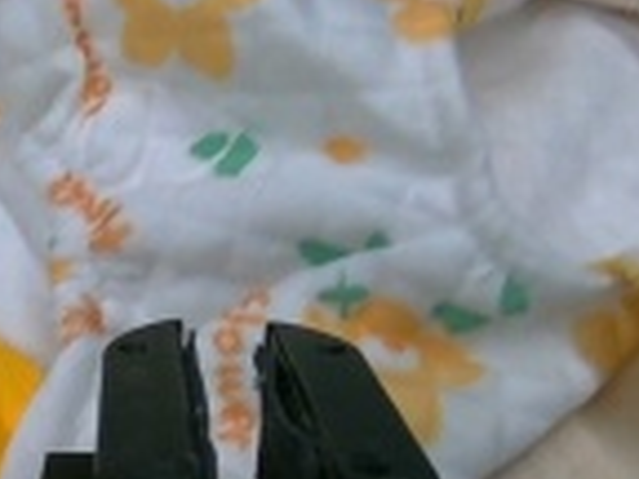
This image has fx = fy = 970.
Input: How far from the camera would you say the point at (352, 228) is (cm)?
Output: approx. 15.4 cm
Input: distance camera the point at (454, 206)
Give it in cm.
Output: approx. 15.9 cm
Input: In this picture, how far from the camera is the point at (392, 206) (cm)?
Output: approx. 15.6 cm
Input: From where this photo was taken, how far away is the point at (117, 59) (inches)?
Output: approx. 6.5 in
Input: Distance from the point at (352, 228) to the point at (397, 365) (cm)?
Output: approx. 2.2 cm
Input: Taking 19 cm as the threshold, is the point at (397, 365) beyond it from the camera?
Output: no
